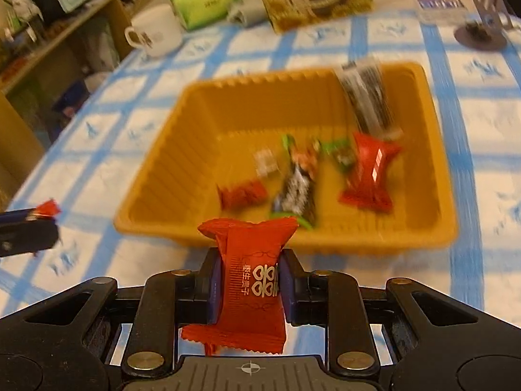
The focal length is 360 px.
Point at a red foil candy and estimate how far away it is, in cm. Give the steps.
Position in the image: (366, 182)
Edges: (364, 208), (380, 140)
Span in pixels = √((380 - 364)² + (208 - 140)²) = 70 px
Real span ≈ 6.3 cm
Depth = focal length × real span / span in pixels = 360 × 6.3 / 70 = 32.4 cm
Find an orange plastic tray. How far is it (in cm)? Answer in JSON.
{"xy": [225, 120], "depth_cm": 43.4}
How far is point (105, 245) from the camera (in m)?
0.378
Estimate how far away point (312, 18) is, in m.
0.578
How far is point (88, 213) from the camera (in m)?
0.425
